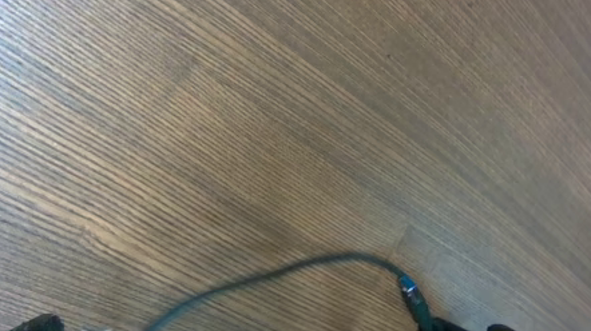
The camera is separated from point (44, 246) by 18.1 centimetres.
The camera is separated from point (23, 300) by 17.8 centimetres.
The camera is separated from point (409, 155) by 27.6 centimetres.
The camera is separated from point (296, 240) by 24.1 centimetres.
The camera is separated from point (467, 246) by 30.5 centimetres.
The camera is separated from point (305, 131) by 24.0 centimetres.
